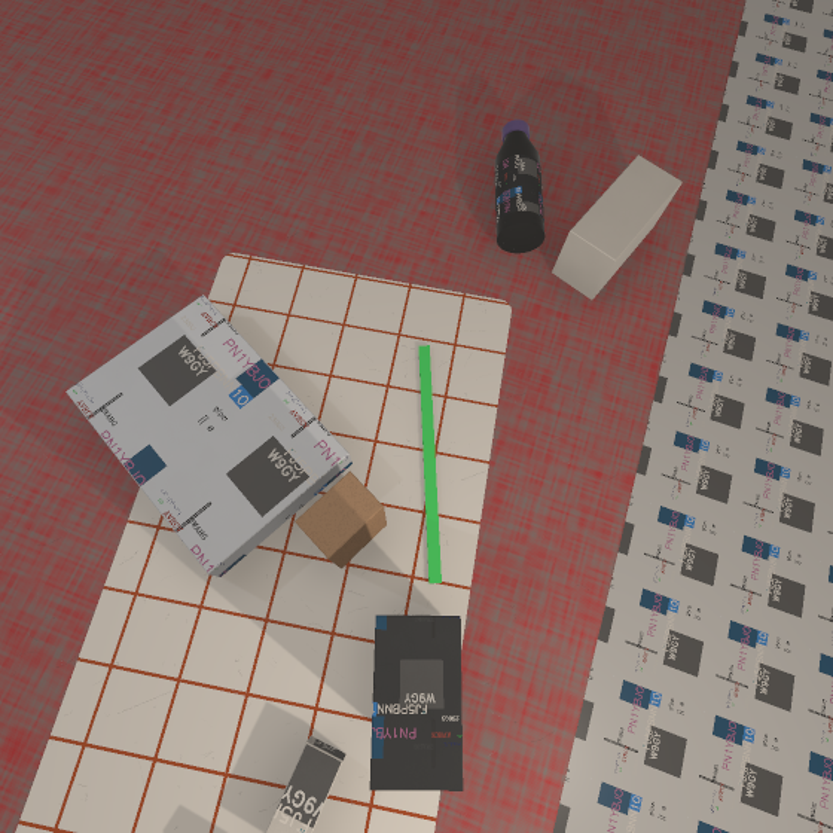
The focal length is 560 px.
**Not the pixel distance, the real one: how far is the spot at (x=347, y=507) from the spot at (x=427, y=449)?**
~12.9 centimeters.

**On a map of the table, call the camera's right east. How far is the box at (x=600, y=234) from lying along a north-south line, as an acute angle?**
~36 degrees.

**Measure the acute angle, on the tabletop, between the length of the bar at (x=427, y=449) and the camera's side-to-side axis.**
~88 degrees.

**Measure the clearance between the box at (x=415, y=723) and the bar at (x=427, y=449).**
~2.6 centimeters.

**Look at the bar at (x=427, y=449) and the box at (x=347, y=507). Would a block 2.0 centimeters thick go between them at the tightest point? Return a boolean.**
True

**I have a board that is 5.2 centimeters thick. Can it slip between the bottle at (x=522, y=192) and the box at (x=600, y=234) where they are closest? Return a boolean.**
False

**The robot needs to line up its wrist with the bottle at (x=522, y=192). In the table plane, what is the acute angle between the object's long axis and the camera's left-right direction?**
~89 degrees.

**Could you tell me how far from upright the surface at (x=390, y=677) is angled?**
~90 degrees.

